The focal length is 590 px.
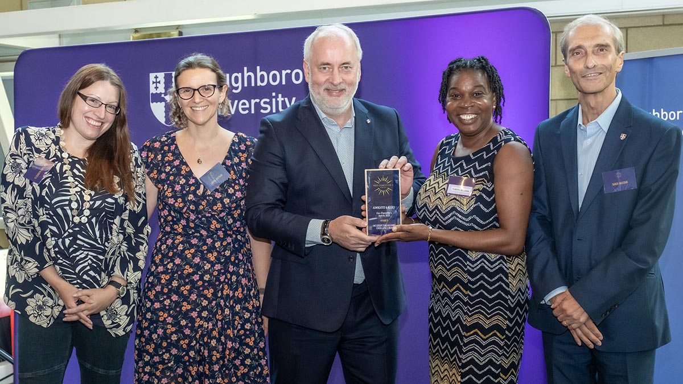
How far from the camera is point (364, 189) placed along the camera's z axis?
244cm

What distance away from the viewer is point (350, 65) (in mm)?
2494

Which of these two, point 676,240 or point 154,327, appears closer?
point 154,327

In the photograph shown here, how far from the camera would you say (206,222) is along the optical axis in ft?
8.52

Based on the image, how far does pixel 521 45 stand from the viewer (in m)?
3.14

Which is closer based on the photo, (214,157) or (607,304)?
(607,304)

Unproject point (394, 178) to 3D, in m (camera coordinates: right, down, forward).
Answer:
(0.21, -0.05, 2.36)

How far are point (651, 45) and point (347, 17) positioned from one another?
7.68 feet

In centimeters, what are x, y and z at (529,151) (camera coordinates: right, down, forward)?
(74, -16, 235)

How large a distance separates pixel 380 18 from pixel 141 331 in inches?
116

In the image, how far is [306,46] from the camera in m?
2.56

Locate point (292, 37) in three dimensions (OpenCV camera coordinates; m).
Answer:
(-0.29, -0.91, 3.47)

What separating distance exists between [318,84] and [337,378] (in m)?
1.89

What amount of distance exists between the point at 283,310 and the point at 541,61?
188 cm

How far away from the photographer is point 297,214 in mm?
2424

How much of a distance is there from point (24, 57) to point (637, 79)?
3914 mm

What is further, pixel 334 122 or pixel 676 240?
pixel 676 240

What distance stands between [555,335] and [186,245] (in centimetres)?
161

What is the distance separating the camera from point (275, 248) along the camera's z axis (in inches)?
100

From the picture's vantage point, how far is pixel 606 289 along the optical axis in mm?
2227

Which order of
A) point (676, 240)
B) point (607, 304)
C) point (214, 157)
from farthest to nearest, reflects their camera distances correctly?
1. point (676, 240)
2. point (214, 157)
3. point (607, 304)

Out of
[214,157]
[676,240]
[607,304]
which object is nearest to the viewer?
[607,304]

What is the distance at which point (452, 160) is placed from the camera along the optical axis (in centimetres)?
244
